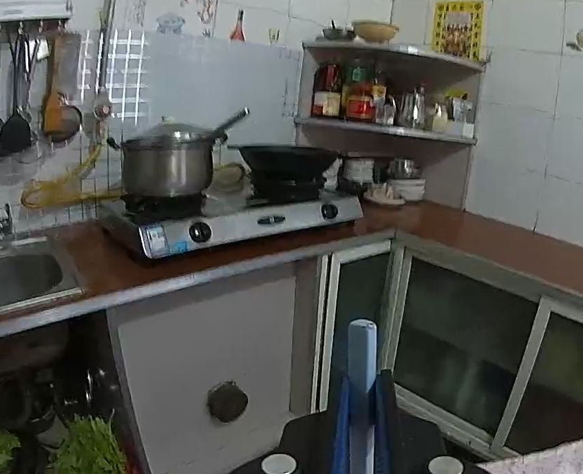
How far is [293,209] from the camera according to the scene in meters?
1.166

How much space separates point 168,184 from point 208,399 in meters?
0.575

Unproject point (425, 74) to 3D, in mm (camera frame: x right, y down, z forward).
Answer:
(561, -728, 1718)

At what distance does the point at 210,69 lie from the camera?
4.651 feet

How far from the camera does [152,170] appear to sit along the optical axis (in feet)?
3.295

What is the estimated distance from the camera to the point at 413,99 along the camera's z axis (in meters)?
1.574

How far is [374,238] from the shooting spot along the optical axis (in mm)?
1296

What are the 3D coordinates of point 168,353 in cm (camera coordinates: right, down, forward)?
(-30.2, 27.0, 97.2)

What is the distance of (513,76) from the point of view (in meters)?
1.486

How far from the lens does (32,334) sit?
2.534 ft

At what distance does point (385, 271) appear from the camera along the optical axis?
4.577ft

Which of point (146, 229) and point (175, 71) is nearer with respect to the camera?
point (146, 229)

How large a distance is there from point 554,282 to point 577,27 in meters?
1.064

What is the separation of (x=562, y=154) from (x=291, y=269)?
1131 millimetres

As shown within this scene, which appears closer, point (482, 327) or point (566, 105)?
point (482, 327)

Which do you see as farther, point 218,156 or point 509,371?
point 218,156

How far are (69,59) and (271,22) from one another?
792 mm
